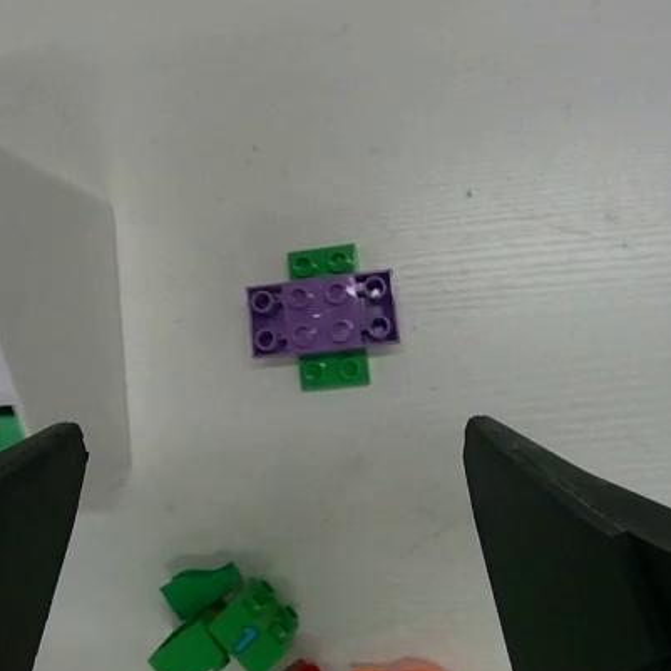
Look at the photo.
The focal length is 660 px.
Measured against the purple brick @ (323, 310), the green brick @ (189, 653) falls to the left in the image.
For the green brick @ (189, 653) versus the purple brick @ (323, 310) in the camera frame, the vertical direction is down.
In this shot, the vertical image direction of the purple brick @ (323, 310) with respect to the green lego @ (256, 624) is up.
